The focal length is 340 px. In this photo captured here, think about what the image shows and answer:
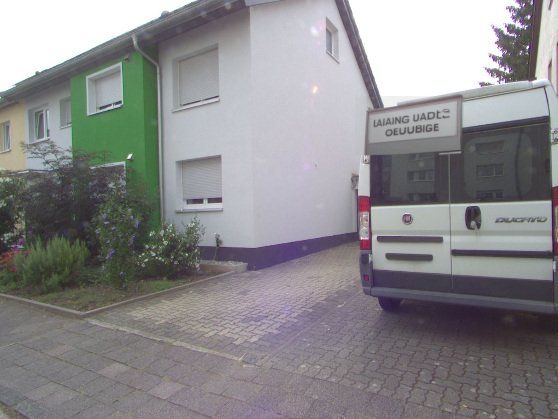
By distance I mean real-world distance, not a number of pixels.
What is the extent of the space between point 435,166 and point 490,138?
54 centimetres

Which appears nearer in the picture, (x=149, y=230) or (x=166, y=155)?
(x=149, y=230)

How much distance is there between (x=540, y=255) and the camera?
9.72ft

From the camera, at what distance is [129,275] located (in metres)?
6.65

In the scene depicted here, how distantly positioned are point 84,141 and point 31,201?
3663 mm

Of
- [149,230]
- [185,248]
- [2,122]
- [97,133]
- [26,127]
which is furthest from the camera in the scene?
[2,122]

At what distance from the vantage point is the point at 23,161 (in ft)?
47.4

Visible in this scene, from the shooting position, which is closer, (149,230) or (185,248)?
(185,248)

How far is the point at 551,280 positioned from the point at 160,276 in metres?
6.69

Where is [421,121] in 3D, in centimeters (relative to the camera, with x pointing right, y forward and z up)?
(154, 365, 91)

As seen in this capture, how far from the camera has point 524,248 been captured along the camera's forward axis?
122 inches

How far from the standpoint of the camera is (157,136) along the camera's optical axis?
9656 millimetres

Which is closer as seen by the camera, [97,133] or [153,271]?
[153,271]

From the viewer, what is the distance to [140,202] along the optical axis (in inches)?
314

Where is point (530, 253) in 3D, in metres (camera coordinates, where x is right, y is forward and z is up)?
(2.31, 3.04, -0.39)

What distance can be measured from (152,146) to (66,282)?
162 inches

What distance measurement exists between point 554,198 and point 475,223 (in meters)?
0.66

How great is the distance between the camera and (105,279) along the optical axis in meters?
7.08

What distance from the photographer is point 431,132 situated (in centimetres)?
360

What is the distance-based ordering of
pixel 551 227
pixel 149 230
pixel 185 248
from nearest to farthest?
pixel 551 227, pixel 185 248, pixel 149 230

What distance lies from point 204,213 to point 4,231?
4.85 meters

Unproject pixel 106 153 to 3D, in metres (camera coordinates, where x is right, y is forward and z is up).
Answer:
(-4.32, 8.79, 1.34)

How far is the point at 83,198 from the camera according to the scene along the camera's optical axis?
27.4 feet
